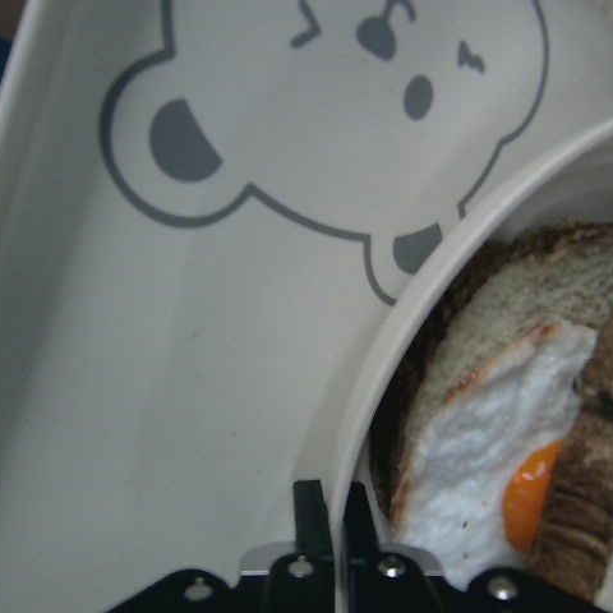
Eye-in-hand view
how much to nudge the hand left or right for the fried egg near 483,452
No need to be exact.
right by 5 cm
